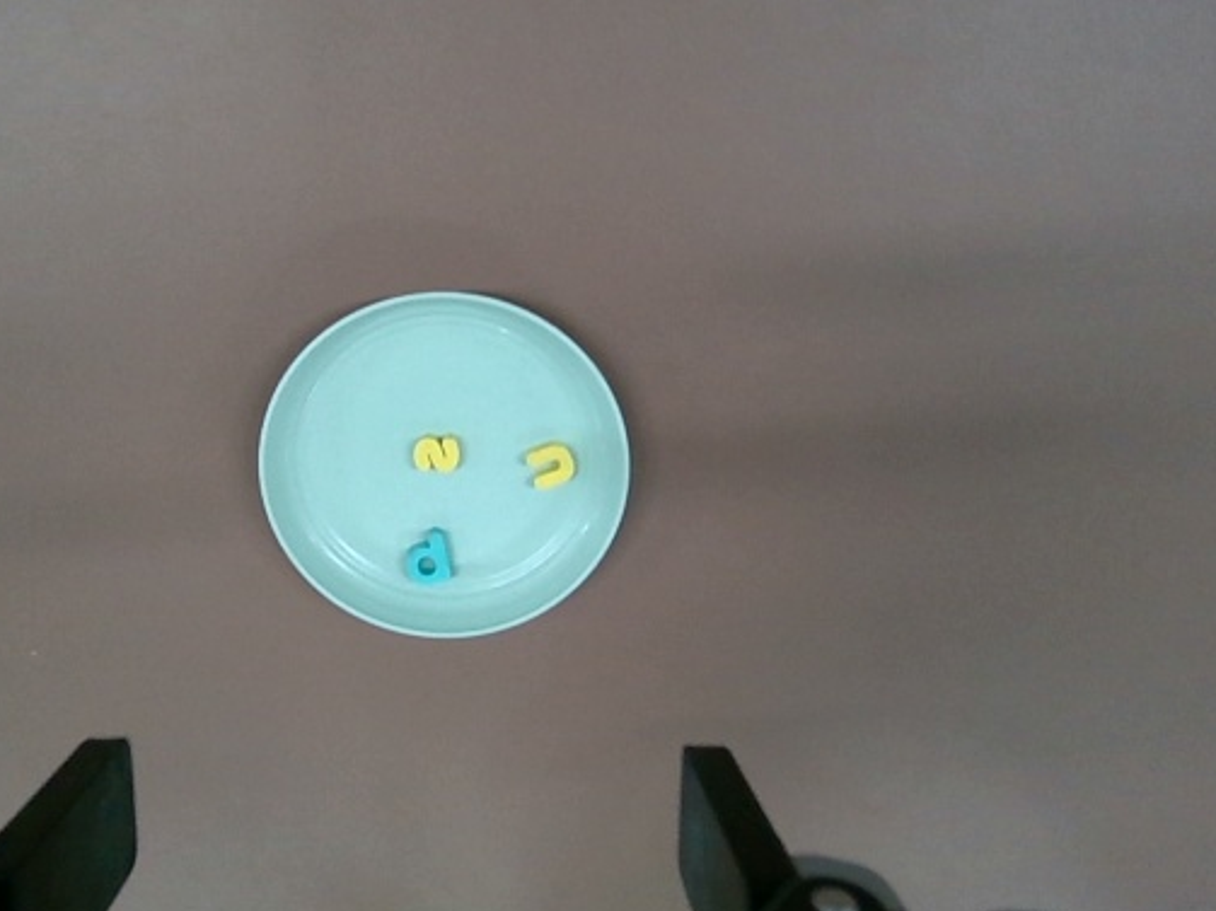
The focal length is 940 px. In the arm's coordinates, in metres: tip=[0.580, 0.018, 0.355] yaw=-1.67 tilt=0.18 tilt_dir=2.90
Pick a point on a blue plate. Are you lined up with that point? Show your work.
Blue plate: pixel (419, 542)
Spot straight below the gripper: (467, 345)
Error right in the picture ≈ -0.029 m
Error up in the picture ≈ -0.114 m
Picture right, in the arm's axes = (cos(yaw), sin(yaw)) = (cos(-1.67), sin(-1.67)) = (-0.099, -0.995)
Picture up, in the arm's axes = (-sin(yaw), cos(yaw)) = (0.995, -0.099)
Move = error right * picture right + error up * picture up = -0.029 * (-0.099, -0.995) + (-0.114) * (0.995, -0.099) = (-0.111, 0.040) m
New position = tip + move = (0.580, 0.018) + (-0.111, 0.040) = (0.469, 0.058) m
Distance to move = sqrt((-0.111)^2 + 0.040^2) = 0.118 m
Lined up (within 0.02 m)? 0.118 >= 0.02, so no
